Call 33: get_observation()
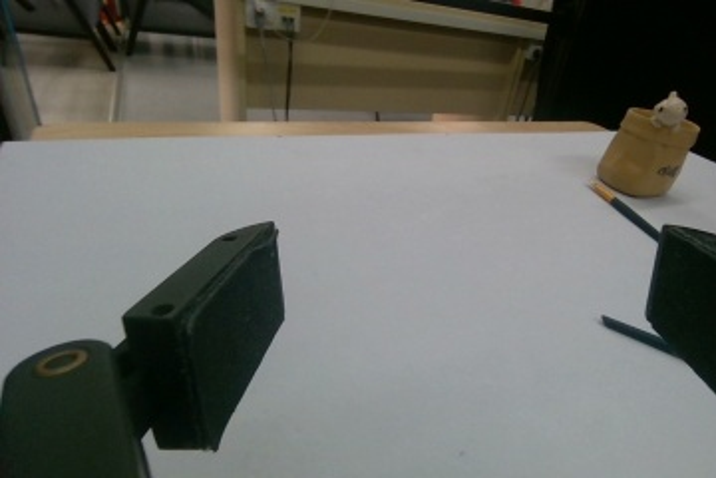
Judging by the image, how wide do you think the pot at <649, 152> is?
73 millimeters
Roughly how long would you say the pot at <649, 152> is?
105 millimeters.
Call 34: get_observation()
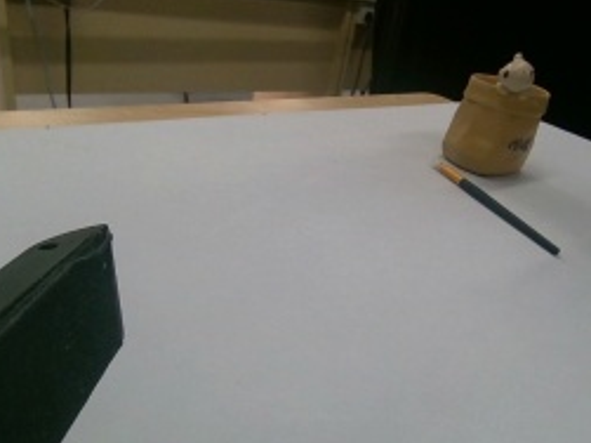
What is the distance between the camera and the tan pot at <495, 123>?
That's 441 millimeters.
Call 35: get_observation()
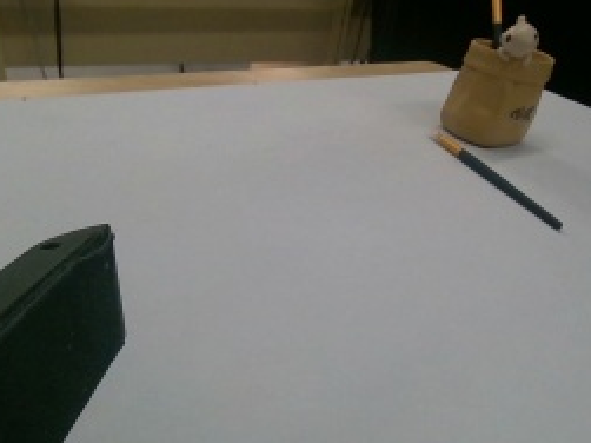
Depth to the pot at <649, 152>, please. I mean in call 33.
It's roughly 427 millimeters from the lens.
